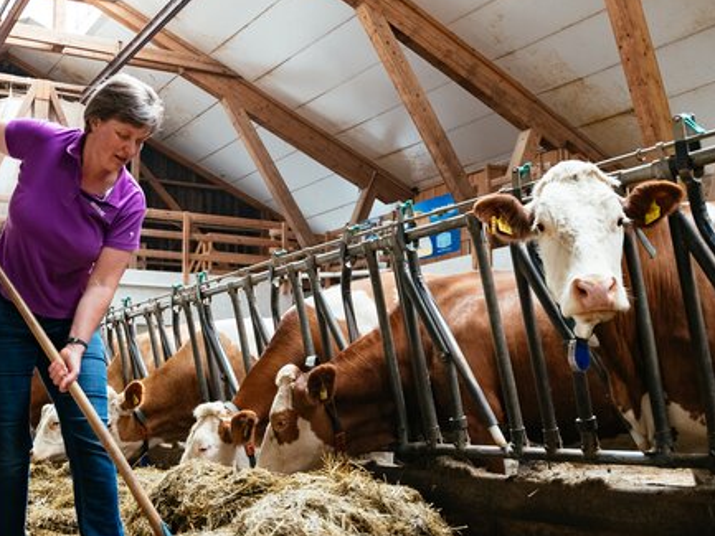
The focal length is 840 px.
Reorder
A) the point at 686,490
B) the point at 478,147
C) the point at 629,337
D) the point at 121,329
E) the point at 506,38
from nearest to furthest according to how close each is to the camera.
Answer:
the point at 686,490, the point at 629,337, the point at 121,329, the point at 506,38, the point at 478,147

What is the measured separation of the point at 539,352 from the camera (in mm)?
3437

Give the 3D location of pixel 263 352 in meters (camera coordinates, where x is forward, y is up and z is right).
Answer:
(6.01, -0.61, -0.67)

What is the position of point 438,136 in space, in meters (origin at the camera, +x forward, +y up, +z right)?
(10.67, 1.65, 1.02)

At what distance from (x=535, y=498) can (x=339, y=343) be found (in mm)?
2284

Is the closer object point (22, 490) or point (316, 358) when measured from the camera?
point (22, 490)

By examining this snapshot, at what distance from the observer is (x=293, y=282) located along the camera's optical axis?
539 cm

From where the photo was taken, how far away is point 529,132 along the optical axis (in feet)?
36.0

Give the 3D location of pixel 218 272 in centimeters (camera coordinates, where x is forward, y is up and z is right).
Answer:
(1838, -12, -302)

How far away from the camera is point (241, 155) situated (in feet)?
60.4

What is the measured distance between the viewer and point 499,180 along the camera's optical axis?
1095cm

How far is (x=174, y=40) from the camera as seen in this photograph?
14801 millimetres

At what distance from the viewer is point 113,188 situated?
284 centimetres

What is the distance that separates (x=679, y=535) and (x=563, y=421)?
1.73m

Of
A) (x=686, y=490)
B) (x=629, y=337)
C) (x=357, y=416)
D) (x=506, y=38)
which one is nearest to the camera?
(x=686, y=490)

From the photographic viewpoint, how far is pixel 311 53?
42.9ft

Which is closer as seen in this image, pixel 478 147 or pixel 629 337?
pixel 629 337

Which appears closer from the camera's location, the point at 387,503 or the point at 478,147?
the point at 387,503

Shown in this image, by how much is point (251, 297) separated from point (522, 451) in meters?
3.20

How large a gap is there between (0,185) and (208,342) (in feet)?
36.1

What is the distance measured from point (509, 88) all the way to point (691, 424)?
843cm

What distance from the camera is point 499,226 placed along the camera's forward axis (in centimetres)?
330

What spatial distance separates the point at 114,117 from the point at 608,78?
28.5 ft
